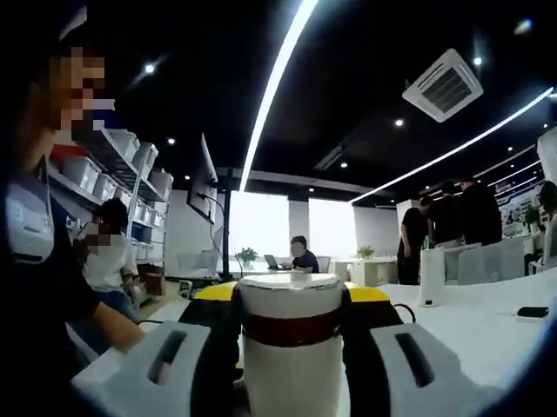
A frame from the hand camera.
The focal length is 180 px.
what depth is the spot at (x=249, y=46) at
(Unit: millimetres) Approximately 1409 mm
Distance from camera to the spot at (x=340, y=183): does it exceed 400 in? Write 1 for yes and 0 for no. 0
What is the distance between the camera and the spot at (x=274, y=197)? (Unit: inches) Approximately 195 in
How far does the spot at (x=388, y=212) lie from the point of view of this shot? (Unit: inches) Approximately 233 in
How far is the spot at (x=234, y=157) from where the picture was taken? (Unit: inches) Approximately 141 in
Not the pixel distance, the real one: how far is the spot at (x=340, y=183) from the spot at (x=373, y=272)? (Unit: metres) Approximately 2.42 m
